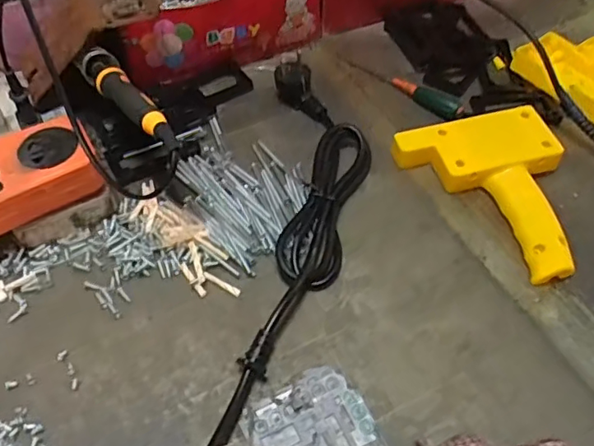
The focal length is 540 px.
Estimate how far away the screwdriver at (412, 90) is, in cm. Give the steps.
Edge pixels: (342, 59), (464, 110)
Real size across the line of sight ≈ 12.9 cm
Size in the image = √((464 − 342)² + (110 − 59)²) = 132 px
Distance = focal length × real size / size in the image = 540 × 12.9 / 132 = 52.8 cm
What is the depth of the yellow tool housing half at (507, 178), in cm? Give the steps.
Edge pixels: (402, 131), (569, 276)
Real size across the line of sight ≈ 18.0 cm
Size in the image = √((569 − 402)² + (276 − 131)²) = 221 px
Distance = focal length × real size / size in the image = 540 × 18.0 / 221 = 44.0 cm
